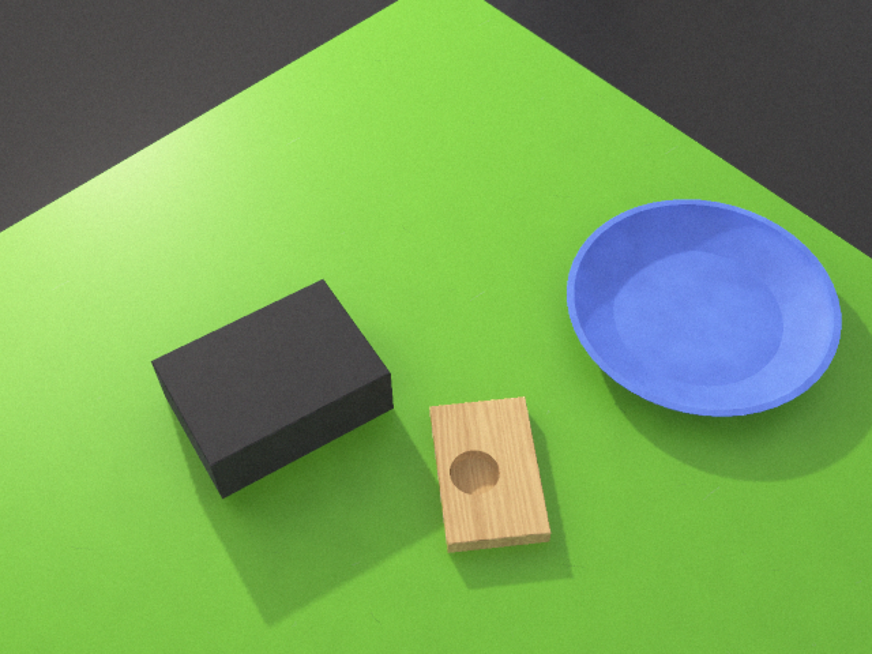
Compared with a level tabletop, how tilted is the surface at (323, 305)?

0°

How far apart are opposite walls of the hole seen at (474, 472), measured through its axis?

1.2in

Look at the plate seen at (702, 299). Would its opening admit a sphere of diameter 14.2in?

no

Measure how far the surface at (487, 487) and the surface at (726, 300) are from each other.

8.8in

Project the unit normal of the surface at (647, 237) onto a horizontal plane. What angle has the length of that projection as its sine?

25°

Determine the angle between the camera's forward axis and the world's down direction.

36°

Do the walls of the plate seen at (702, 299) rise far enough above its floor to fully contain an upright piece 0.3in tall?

yes

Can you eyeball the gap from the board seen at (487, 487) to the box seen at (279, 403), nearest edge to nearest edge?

1.0in

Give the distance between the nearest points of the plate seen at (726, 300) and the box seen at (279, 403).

5.1in

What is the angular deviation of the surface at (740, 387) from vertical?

69°

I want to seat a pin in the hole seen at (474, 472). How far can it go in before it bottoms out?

0.4in

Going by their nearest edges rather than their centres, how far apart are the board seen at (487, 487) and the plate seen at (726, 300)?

2.0in

